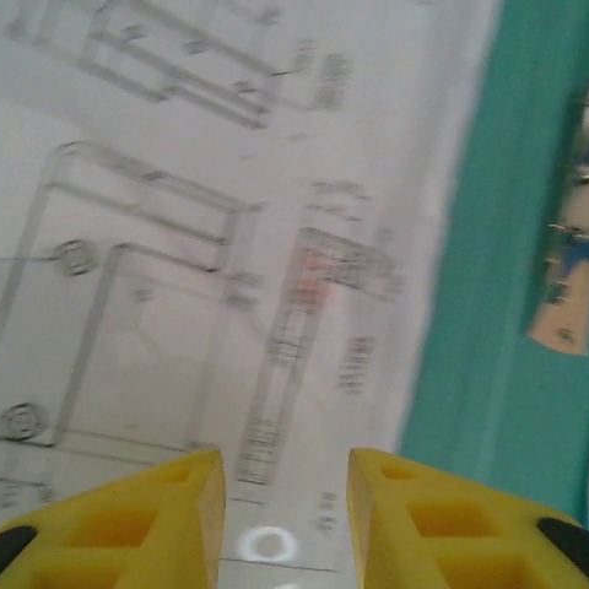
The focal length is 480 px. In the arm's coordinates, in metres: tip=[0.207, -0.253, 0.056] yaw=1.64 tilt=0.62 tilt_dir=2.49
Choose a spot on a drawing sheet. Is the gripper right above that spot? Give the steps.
Drawing sheet: at (167, 211)
Going straight down, the gripper lands at: (219, 421)
Offset right in the image ≈ -0.013 m
Offset up in the image ≈ 0.056 m
Image right, in the arm's axes = (cos(yaw), sin(yaw)) = (cos(1.64), sin(1.64)) = (-0.069, 0.998)
Image up, in the arm's axes = (-sin(yaw), cos(yaw)) = (-0.998, -0.069)
Move = offset right · image right + offset up · image up = -0.013 · (-0.069, 0.998) + 0.056 · (-0.998, -0.069) = (-0.055, -0.017) m
Target = tip + move = (0.207, -0.253) + (-0.055, -0.017) = (0.152, -0.270) m
Distance to move = √((-0.055)² + (-0.017)²) = 0.058 m
Lined up (within 0.02 m)? 0.058 ≥ 0.02, so no
